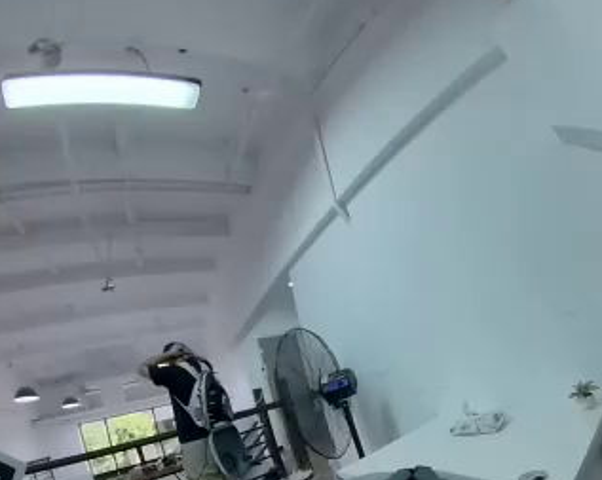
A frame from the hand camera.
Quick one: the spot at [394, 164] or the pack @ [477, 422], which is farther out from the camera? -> The spot at [394, 164], by depth.
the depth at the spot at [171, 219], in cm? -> Roughly 395.2 centimeters from the viewpoint.
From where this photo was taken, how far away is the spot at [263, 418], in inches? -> 125.6 inches.
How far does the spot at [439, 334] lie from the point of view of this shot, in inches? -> Estimated at 43.1 inches.
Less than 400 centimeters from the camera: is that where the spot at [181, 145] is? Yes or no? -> Yes.
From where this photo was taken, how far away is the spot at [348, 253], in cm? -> The depth is 177.7 centimeters.
